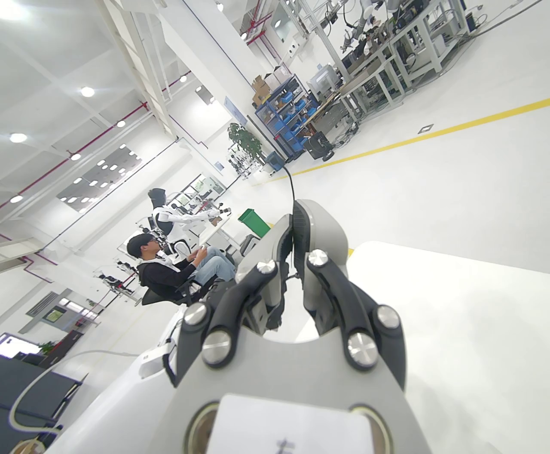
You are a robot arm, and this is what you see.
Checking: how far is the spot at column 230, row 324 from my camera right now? 0.2 ft.
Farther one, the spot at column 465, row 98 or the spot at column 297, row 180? The spot at column 297, row 180.
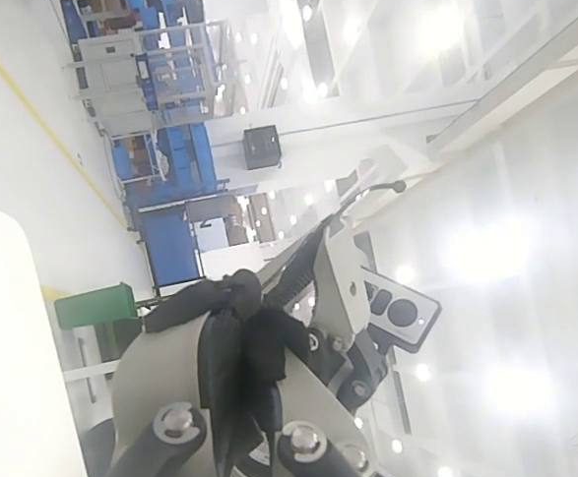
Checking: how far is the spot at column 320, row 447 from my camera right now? 0.3 ft.
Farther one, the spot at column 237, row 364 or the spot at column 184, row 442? The spot at column 237, row 364.
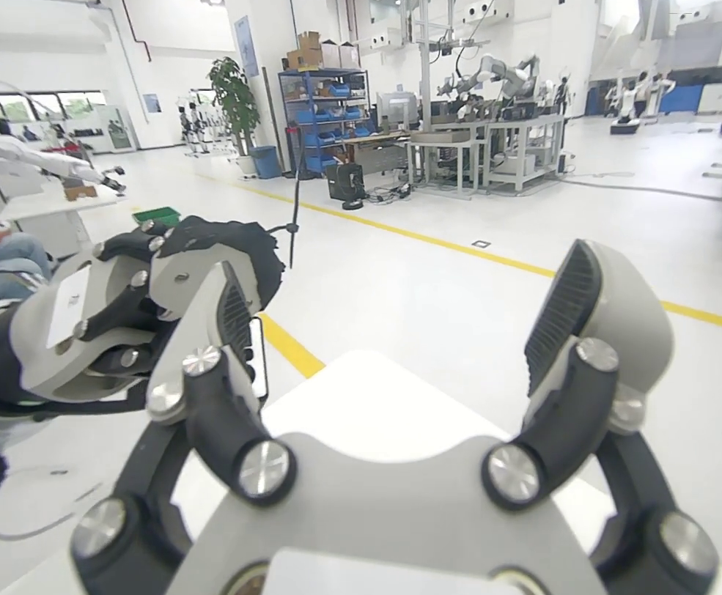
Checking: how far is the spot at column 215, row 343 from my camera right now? 0.3 ft.
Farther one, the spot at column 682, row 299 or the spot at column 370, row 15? The spot at column 370, row 15.
